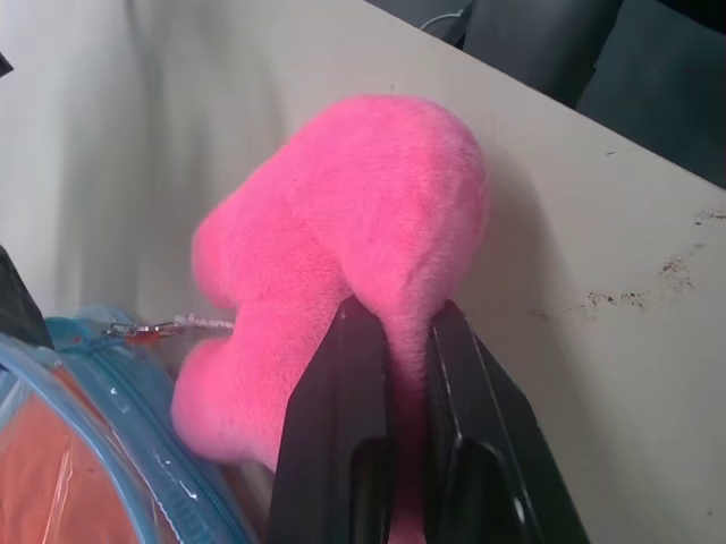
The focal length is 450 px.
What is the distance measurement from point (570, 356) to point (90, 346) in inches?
5.94

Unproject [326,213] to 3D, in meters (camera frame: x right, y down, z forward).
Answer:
(-0.008, -0.013, 0.099)

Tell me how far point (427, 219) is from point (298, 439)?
41 millimetres

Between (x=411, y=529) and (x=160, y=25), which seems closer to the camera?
(x=411, y=529)

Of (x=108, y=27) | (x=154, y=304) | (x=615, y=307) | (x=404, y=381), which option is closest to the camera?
(x=404, y=381)

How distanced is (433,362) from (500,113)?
0.109m

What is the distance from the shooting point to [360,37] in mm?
195

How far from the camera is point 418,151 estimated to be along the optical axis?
0.084m

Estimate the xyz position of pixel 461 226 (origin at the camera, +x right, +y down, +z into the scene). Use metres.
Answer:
(0.017, -0.008, 0.079)

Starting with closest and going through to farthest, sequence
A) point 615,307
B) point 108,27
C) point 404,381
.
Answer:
point 404,381 < point 615,307 < point 108,27

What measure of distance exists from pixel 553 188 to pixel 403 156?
68 millimetres

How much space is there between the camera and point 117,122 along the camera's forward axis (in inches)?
10.63

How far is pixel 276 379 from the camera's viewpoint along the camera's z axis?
3.68 inches

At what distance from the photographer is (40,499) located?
0.480 feet

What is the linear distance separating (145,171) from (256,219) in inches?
6.44

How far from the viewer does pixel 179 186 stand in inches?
8.86

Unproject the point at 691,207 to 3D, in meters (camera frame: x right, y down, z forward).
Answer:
(0.085, -0.017, 0.115)

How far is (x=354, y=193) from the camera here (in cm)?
9.2

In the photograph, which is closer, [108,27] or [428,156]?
[428,156]

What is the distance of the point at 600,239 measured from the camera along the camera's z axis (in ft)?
0.402

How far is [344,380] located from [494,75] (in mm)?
131

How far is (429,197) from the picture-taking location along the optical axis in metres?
0.078
